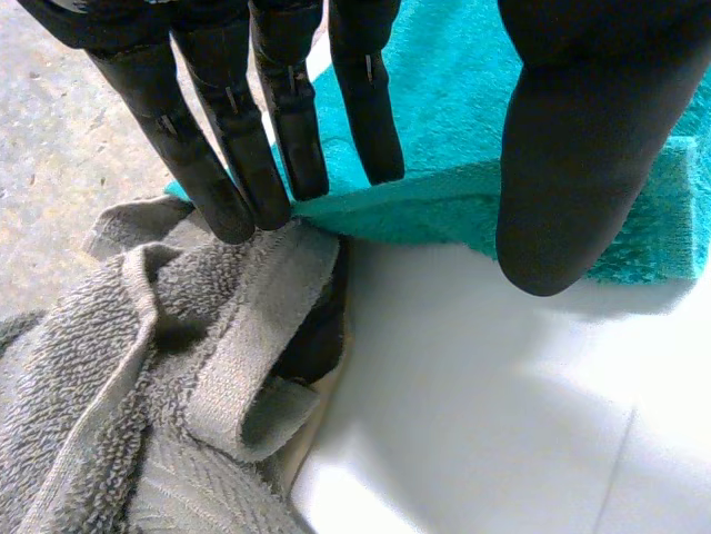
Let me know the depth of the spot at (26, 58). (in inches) 17.6in.
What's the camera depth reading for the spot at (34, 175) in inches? 18.4in.
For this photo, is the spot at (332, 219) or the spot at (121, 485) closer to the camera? The spot at (121, 485).
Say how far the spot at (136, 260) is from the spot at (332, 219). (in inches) 2.7in.
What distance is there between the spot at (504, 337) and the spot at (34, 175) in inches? 20.9in.
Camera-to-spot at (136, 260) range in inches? 5.9in.
